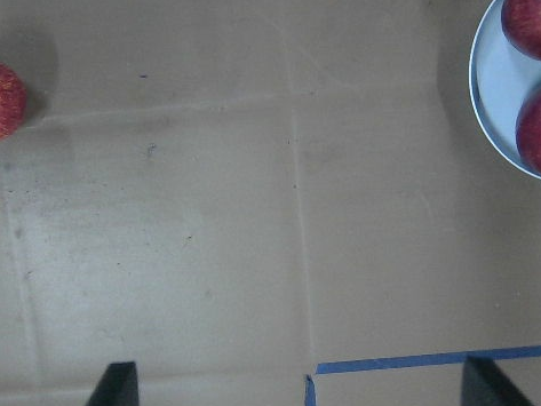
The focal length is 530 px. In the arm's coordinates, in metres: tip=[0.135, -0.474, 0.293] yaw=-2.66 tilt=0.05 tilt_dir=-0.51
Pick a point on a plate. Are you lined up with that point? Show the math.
Plate: at (504, 77)
Going straight down, the gripper lands at: (283, 227)
Gap right in the image: about 0.179 m
Gap up in the image: about 0.122 m
Image right, in the arm's axes = (cos(yaw), sin(yaw)) = (cos(-2.66), sin(-2.66)) = (-0.886, -0.463)
Image up, in the arm's axes = (-sin(yaw), cos(yaw)) = (0.463, -0.886)
Move = gap right * image right + gap up * image up = 0.179 * (-0.886, -0.463) + 0.122 * (0.463, -0.886) = (-0.102, -0.191) m
Target = tip + move = (0.135, -0.474) + (-0.102, -0.191) = (0.033, -0.665) m
Distance to move = sqrt((-0.102)^2 + (-0.191)^2) = 0.217 m
Lined up (within 0.02 m)? 0.217 >= 0.02, so no
